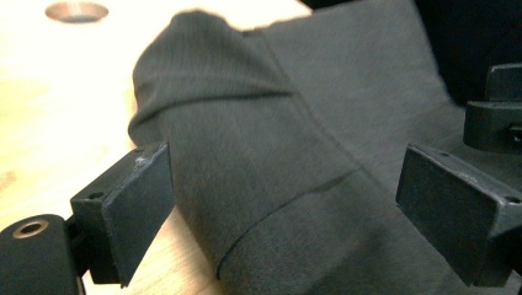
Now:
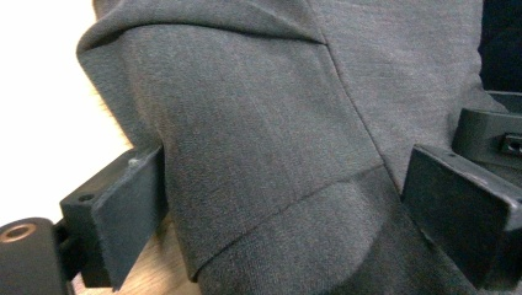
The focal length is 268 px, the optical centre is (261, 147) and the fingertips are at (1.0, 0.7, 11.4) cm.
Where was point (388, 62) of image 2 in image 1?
[351, 98]
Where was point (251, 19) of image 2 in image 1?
[240, 88]
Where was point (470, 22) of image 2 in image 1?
[419, 58]
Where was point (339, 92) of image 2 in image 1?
[311, 126]
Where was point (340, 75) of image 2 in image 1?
[311, 114]
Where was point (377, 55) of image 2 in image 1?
[340, 95]
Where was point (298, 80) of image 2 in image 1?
[278, 123]
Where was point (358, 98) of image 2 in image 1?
[328, 128]
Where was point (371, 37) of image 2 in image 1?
[333, 83]
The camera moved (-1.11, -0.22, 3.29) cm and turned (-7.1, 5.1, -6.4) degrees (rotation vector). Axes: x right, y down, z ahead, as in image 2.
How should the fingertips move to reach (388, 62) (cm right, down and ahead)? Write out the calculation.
Same point in image 1: (351, 98)
Lens distortion: small
Corrected for the turn = (351, 98) rotated by (7.1, -5.1, 6.4) degrees = (334, 74)
Parallax in x = 334 - 388 = -54 px
Pixels from centre = 334 - 261 = 73 px
Depth = (focal length * move right - pixels from centre * move ahead) / parallax = (268 * (-1.11) - 73 * 3.29) / (-54) = (-297.48 - 240.17) / (-54) = -537.65 / (-54) = 10.0 cm
Right of the camera = (x - centre x) * depth / focal length = (388 - 261) * 10.0 / 268 = 4.7 cm
Down from the camera = (y - centre y) * depth / focal length = (62 - 147) * 10.0 / 268 = -3.2 cm
From the fingertips = (right, down, depth) - fingertips = (4.7, -3.2, 10.0) - (1.0, 0.7, 11.4) = (3.7, -3.9, -1.4) cm
If I closed now, would that point be between the fingertips? no
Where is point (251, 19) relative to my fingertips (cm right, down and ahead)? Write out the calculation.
Same point in image 1: (240, 88)
Lens distortion: small
Corrected for the turn = (240, 88) rotated by (7.1, -5.1, 6.4) degrees = (224, 48)
Parallax in y = 48 - 19 = 29 px
Pixels from centre = 48 - 147 = -99 px
Depth = (focal length * move down - pixels from centre * move ahead) / parallax = (268 * (-0.22) - (-99) * 3.29) / 29 = (-58.96 - (-325.71)) / 29 = 266.75 / 29 = 9.2 cm
Right of the camera = (x - centre x) * depth / focal length = (251 - 261) * 9.2 / 268 = -0.3 cm
Down from the camera = (y - centre y) * depth / focal length = (19 - 147) * 9.2 / 268 = -4.4 cm
From the fingertips = (right, down, depth) - fingertips = (-0.3, -4.4, 9.2) - (1.0, 0.7, 11.4) = (-1.3, -5.1, -2.2) cm
If I closed now, would that point be between the fingertips? no
